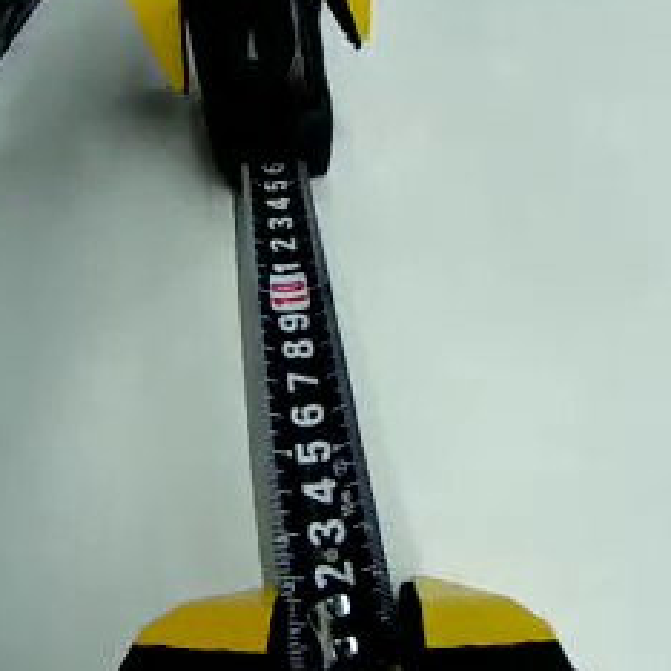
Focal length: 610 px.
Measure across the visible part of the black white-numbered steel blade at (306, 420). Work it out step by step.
Actual size ≈ 2.6 cm
Opposite edges: (251, 432), (355, 410)
Apparent size = √((355 - 251)² + (432 - 410)²) = 106 px
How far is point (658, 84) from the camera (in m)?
0.253
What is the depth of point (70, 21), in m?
0.355
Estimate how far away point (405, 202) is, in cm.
20.6
